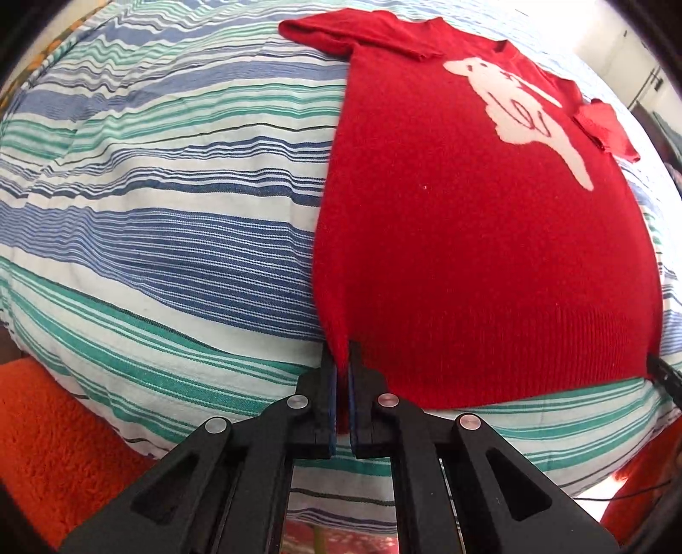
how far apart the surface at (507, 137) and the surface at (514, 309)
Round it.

0.14 meters.

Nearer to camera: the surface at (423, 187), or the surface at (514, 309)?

The surface at (514, 309).

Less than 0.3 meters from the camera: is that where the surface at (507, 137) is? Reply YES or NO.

YES.

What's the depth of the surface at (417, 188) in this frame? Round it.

0.13 meters.

